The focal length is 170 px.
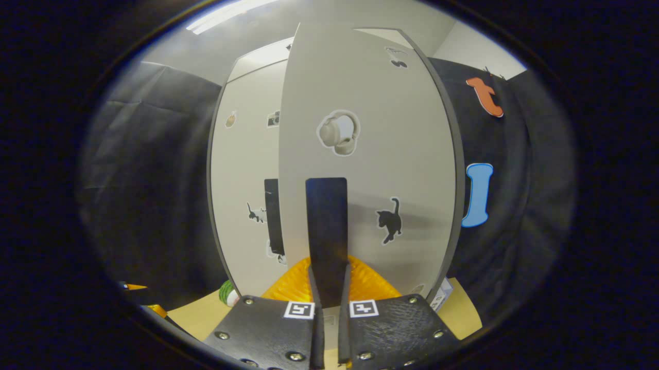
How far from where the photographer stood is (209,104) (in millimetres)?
301
